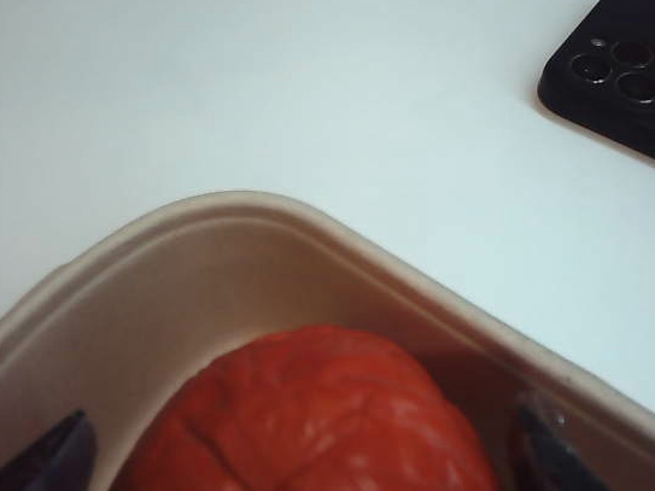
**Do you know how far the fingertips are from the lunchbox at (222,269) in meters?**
0.061 m

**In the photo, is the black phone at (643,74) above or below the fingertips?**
above

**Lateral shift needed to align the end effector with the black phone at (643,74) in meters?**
right: 0.112 m

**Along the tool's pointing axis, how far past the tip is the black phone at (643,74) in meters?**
0.138 m

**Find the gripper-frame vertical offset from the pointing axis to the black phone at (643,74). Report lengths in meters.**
up: 0.016 m

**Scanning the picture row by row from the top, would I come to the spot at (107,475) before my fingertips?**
no

